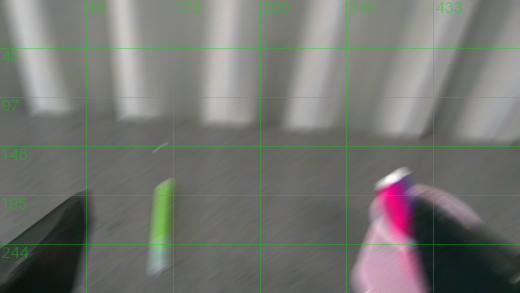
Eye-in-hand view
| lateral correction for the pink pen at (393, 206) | Right by 165mm. |
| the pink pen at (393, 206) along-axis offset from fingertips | 206mm. |
